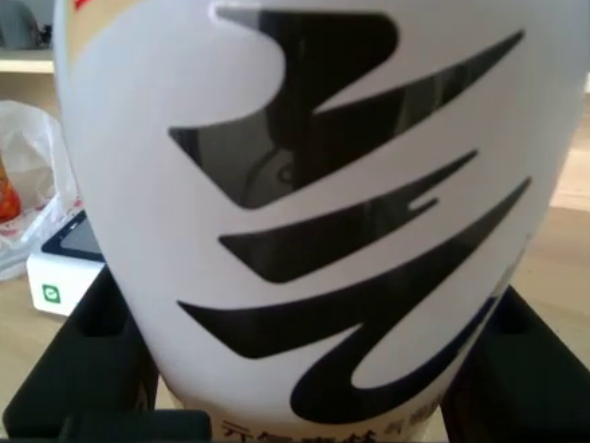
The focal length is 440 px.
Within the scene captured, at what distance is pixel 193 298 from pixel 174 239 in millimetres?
10

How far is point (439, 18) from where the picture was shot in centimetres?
4.5

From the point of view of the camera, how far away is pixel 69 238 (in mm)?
391

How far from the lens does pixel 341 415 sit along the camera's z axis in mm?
74

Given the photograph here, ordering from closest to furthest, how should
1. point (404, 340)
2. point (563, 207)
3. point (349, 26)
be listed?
point (349, 26)
point (404, 340)
point (563, 207)

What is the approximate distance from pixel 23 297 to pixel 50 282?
3.04 inches

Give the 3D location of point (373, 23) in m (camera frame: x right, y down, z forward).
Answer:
(0.008, -0.019, 0.044)

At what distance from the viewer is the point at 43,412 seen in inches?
2.46

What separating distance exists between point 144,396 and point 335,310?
43mm

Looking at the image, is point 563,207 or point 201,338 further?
point 563,207

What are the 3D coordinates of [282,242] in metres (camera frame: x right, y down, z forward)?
(-0.002, 0.003, 0.054)

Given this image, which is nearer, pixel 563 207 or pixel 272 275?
pixel 272 275

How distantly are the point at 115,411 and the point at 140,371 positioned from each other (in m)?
0.011

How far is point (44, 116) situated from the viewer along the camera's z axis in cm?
54.5

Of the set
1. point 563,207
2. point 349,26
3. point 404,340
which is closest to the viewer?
point 349,26

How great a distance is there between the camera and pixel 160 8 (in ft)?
0.142

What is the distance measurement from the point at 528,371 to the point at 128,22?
0.080m

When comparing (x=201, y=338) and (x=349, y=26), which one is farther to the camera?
(x=201, y=338)

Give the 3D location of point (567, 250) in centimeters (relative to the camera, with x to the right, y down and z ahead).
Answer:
(27.2, 2.9, 46.5)

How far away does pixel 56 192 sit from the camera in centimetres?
50.0

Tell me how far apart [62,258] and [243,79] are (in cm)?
37.3

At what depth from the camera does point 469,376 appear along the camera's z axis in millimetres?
82

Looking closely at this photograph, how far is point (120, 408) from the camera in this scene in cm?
6.6
